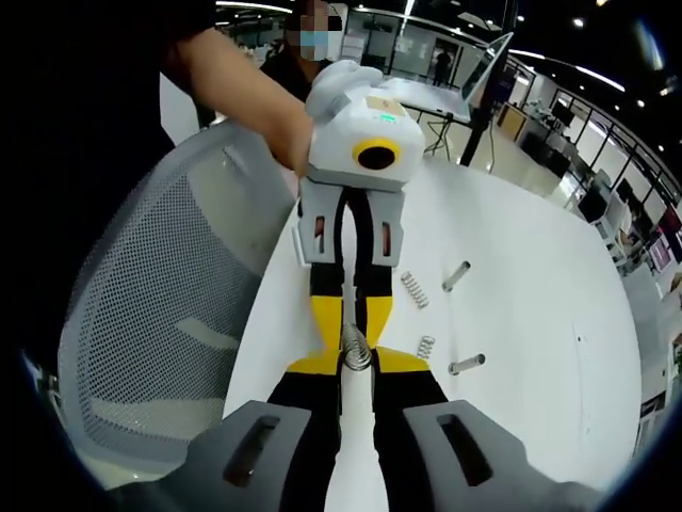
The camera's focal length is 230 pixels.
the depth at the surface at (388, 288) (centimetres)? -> Approximately 16.0 centimetres.
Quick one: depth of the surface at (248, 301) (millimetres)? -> Maybe 279 millimetres.
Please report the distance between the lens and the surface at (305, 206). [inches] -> It's 5.9 inches away.
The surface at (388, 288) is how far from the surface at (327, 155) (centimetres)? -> approx 9.9 centimetres
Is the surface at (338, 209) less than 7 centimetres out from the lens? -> No.
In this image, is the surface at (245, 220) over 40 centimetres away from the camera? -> No.
